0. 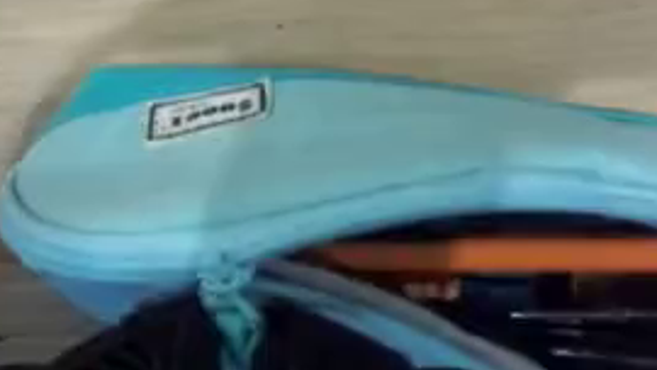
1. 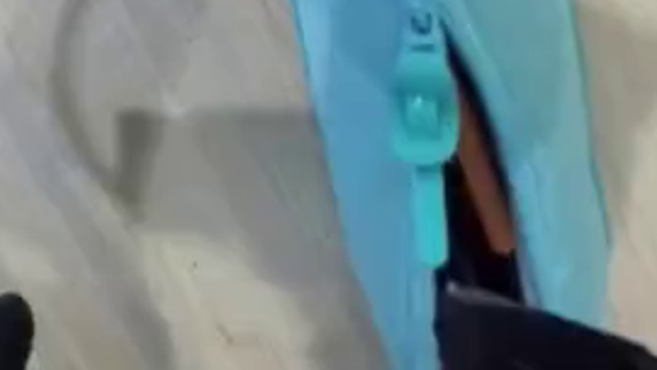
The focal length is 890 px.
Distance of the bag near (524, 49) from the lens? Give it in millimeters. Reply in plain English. The depth at the bag near (524, 49) is 248 mm.
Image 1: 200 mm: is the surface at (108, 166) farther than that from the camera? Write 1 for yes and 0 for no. 1
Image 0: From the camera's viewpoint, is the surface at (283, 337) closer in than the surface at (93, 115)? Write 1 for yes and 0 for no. 1
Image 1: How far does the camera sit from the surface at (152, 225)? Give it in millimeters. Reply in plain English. Relative to the camera, the surface at (152, 225) sits at a depth of 365 mm.
